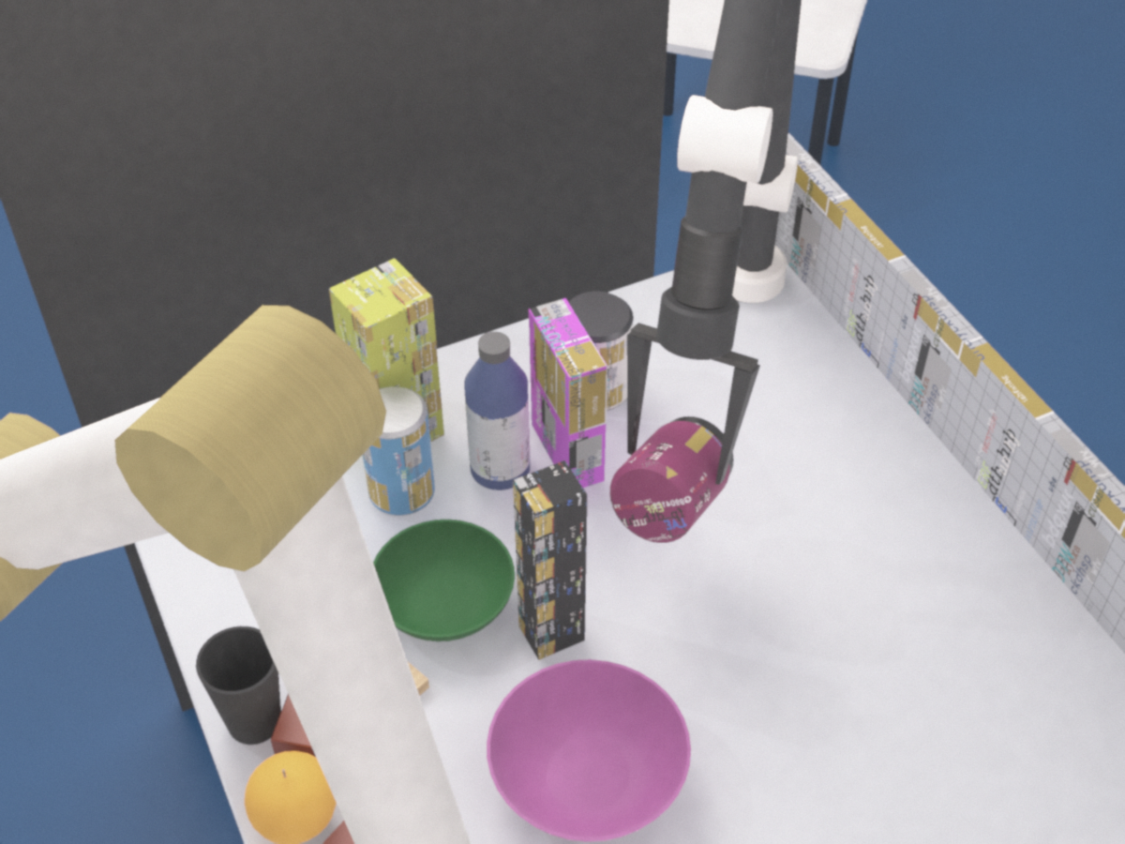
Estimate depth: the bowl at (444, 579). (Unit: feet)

4.7 feet

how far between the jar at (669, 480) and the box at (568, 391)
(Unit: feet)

0.5 feet

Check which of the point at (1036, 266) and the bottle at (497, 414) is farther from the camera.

the point at (1036, 266)

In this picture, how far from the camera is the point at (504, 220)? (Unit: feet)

6.4 feet

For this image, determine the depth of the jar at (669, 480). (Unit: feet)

4.2 feet

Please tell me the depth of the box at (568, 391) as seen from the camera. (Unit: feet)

4.6 feet

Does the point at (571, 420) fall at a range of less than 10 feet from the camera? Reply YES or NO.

YES

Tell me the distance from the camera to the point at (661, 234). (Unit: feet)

10.3 feet

